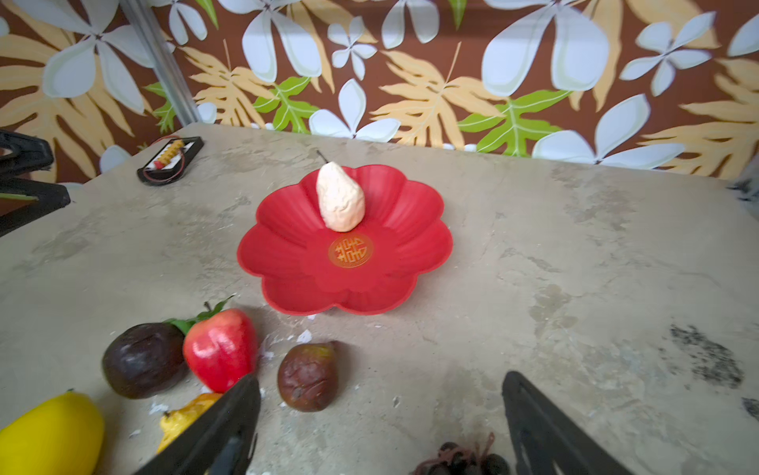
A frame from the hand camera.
Pushing the small brown fruit at (306,378) to the red fruit bowl at (354,271) moves it, in depth from the camera, farther
Looking at the image, the red fruit bowl at (354,271) is positioned relative to the small brown fruit at (306,378) in this vertical direction: up.
